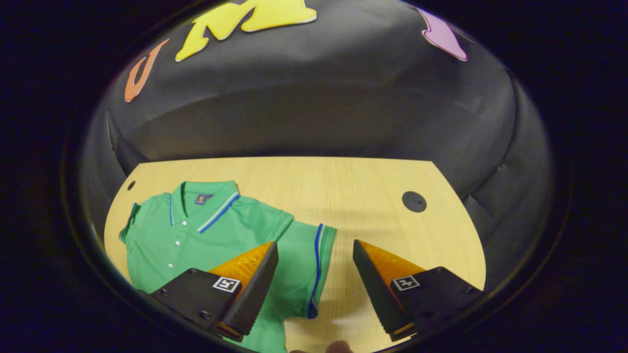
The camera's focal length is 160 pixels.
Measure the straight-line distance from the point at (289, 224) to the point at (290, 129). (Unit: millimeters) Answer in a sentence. As the crow flies, the point at (289, 224) to the point at (290, 129) is 217 mm.
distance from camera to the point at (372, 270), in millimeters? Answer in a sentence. Relative to the camera, the point at (372, 270) sits at a depth of 87 mm.
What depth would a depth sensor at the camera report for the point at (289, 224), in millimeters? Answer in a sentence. The point at (289, 224) has a depth from the camera of 219 mm.
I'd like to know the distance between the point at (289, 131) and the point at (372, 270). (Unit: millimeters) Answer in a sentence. The point at (289, 131) and the point at (372, 270) are 311 mm apart.
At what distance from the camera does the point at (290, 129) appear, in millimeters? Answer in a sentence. In this image, the depth of the point at (290, 129) is roughly 313 mm.
